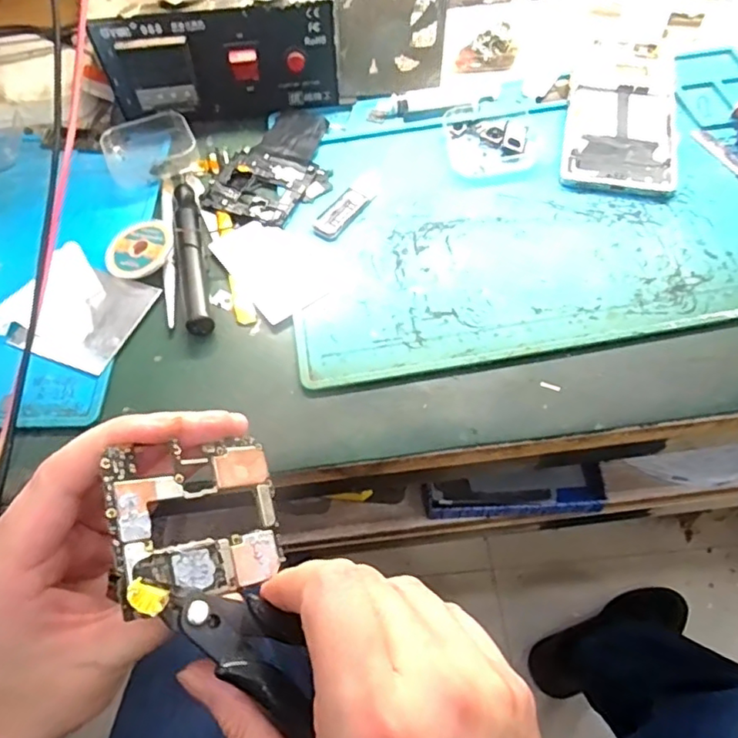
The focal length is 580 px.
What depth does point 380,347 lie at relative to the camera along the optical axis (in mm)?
338

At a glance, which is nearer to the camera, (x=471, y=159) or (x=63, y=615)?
(x=63, y=615)

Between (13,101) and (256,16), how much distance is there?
21.4 cm

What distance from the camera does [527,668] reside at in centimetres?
92.9

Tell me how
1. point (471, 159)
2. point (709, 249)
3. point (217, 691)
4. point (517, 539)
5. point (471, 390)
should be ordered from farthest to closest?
1. point (517, 539)
2. point (471, 159)
3. point (709, 249)
4. point (471, 390)
5. point (217, 691)

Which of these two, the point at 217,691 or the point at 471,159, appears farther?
the point at 471,159

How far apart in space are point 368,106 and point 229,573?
36.6 cm

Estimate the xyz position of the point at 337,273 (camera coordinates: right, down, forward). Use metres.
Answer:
(-0.020, -0.061, 0.367)

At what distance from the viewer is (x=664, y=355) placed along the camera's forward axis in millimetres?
329

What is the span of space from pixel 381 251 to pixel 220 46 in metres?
0.185

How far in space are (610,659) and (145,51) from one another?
2.880ft

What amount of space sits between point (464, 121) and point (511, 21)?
13.7 cm

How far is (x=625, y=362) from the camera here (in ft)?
1.073

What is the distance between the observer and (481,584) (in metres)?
1.018

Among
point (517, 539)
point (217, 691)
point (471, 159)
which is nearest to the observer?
point (217, 691)

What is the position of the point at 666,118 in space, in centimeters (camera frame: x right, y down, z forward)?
(21.4, -18.0, 41.6)

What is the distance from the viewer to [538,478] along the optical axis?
0.435m

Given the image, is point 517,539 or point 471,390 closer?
point 471,390

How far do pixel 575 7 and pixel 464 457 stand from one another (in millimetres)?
420

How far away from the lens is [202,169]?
423mm

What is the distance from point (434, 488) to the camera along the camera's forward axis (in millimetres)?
440

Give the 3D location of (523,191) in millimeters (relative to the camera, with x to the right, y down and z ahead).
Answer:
(106, -121, 396)

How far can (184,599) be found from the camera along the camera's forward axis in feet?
0.621
